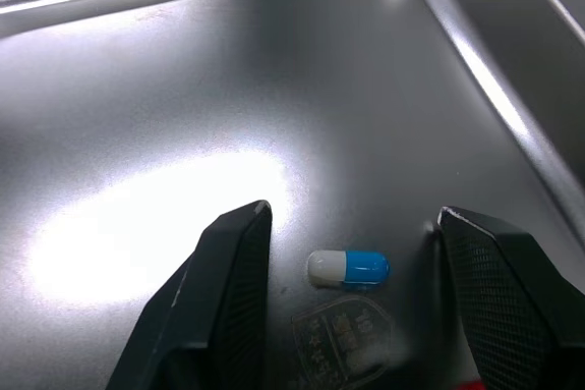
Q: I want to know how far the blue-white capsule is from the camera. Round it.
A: approx. 0.10 m
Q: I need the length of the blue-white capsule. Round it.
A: approx. 0.02 m
